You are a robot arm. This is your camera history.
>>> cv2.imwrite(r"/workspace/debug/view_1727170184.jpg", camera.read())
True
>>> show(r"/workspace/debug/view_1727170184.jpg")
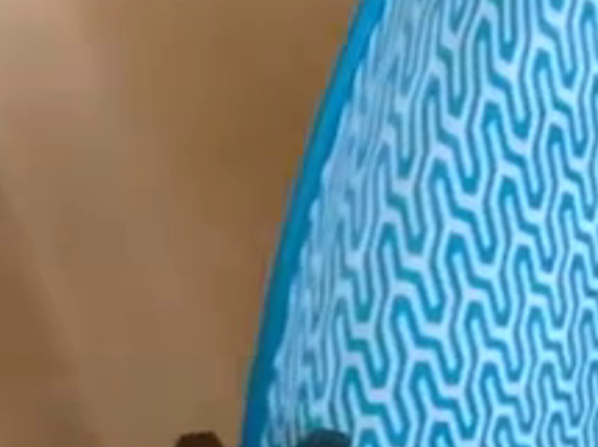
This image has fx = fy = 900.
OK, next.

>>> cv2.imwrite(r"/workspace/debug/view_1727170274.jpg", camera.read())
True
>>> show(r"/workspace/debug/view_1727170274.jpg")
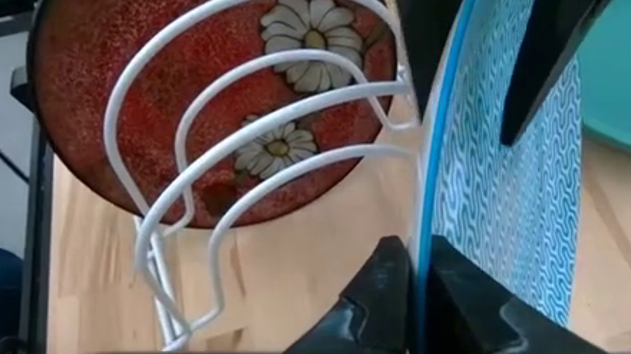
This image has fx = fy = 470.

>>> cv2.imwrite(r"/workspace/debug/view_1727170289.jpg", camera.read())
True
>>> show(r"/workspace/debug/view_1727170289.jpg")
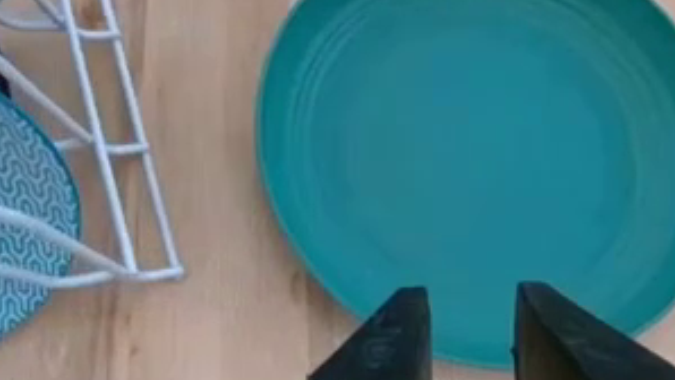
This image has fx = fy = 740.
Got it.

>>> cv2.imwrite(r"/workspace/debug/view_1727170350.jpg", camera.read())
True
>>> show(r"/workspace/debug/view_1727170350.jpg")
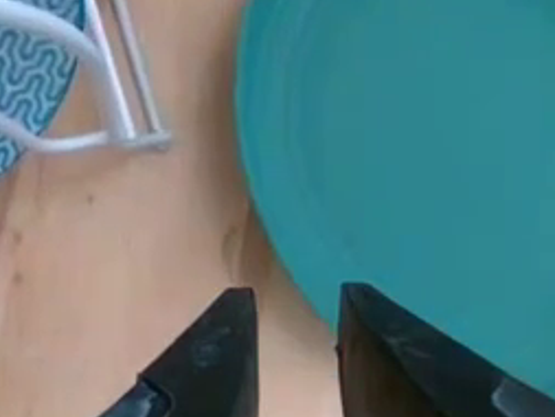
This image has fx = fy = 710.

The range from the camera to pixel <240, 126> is 270 millimeters.
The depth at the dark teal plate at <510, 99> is 339 millimeters.
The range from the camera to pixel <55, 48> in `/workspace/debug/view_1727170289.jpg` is 425 millimeters.
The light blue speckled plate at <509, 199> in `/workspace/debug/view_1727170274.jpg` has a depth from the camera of 148 millimeters.
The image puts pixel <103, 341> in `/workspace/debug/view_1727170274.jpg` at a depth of 342 millimeters.
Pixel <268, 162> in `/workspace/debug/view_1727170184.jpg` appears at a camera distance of 162 millimeters.
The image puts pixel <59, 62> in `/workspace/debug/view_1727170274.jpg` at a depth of 253 millimeters.
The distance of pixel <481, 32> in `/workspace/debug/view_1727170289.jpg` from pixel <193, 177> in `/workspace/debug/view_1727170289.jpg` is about 185 millimeters.
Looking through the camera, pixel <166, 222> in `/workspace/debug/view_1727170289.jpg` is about 394 millimeters away.
